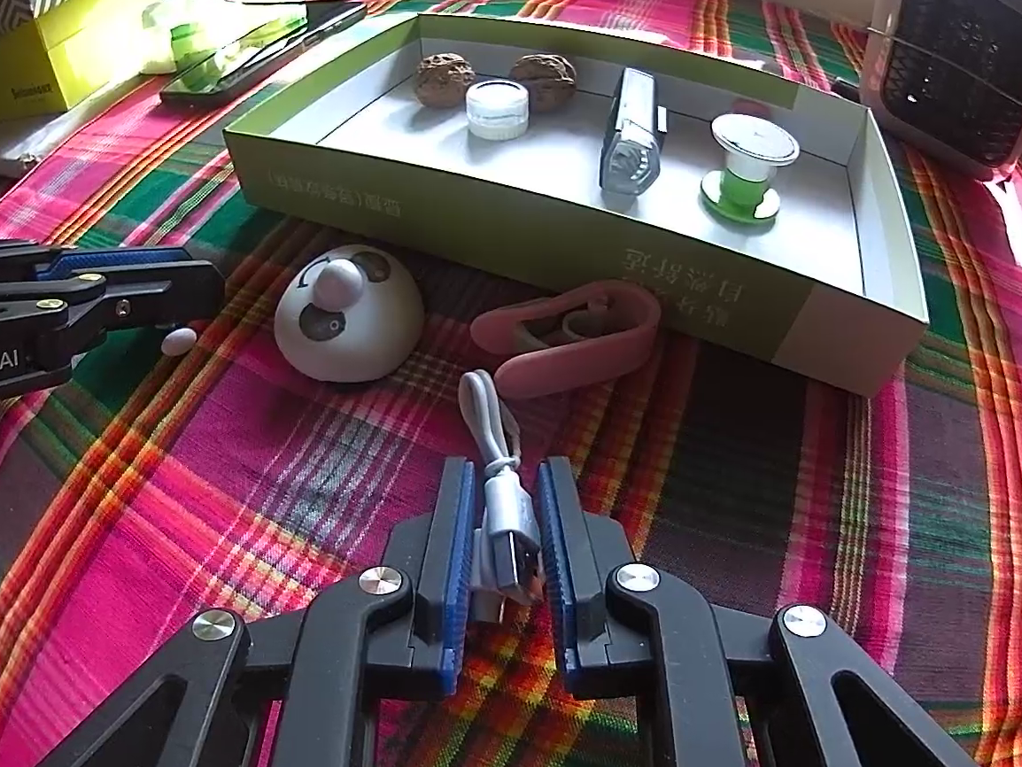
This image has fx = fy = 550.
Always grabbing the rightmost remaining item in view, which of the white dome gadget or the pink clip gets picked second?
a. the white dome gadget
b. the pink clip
a
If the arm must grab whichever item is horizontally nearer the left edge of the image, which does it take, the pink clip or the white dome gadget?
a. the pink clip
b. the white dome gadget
b
